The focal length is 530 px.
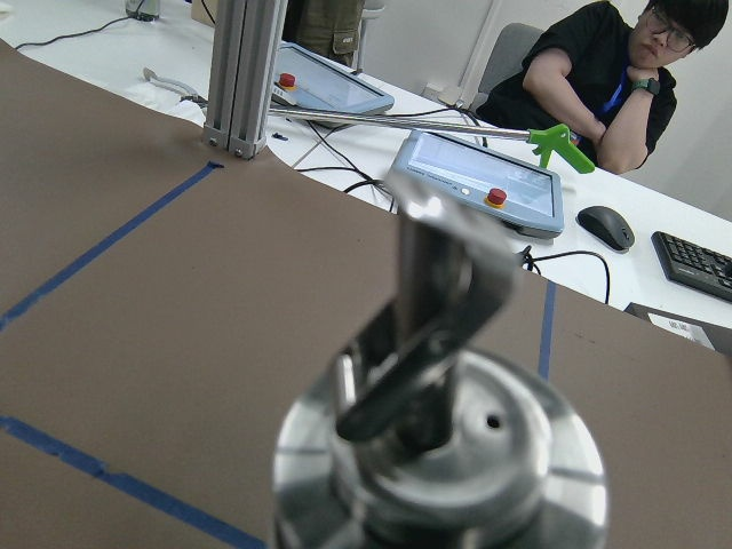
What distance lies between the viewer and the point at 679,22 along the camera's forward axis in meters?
1.407

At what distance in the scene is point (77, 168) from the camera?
52.2cm

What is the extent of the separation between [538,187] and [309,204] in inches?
20.98

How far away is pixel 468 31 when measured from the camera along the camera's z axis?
223.7 centimetres

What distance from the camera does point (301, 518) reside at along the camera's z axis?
18.1cm

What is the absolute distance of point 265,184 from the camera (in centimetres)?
59.0

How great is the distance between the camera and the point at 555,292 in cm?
58.9

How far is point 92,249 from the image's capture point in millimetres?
446

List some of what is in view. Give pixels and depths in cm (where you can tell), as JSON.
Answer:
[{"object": "silver spout cap", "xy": [442, 459]}, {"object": "seated person", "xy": [605, 80], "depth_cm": 152.1}]

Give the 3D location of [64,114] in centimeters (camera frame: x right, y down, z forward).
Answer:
(-33.6, -17.5, 58.6)

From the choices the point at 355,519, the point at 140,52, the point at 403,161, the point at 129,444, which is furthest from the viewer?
the point at 140,52

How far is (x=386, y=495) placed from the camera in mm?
168

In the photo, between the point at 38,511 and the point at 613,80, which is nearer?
the point at 38,511

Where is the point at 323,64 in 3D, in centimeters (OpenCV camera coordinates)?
(-9.4, -44.4, 112.7)

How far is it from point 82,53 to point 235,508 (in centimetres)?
91.1

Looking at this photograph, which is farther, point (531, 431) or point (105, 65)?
point (105, 65)

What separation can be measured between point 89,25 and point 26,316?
876 millimetres

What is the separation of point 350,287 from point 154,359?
188mm
